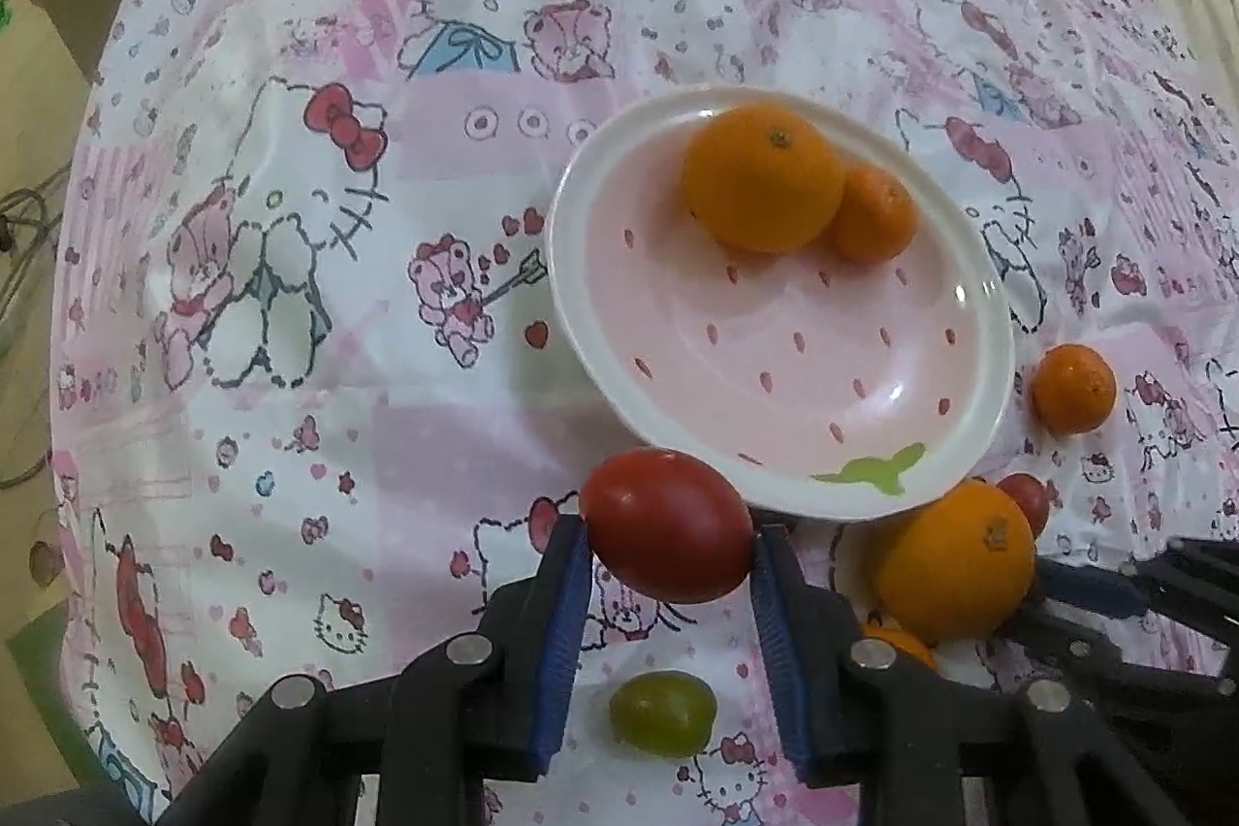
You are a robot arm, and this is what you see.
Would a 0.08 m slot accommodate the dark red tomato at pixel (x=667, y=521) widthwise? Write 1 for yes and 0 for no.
1
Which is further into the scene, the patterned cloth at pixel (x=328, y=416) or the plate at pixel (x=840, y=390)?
plate
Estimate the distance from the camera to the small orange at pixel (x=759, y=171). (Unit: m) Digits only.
0.205
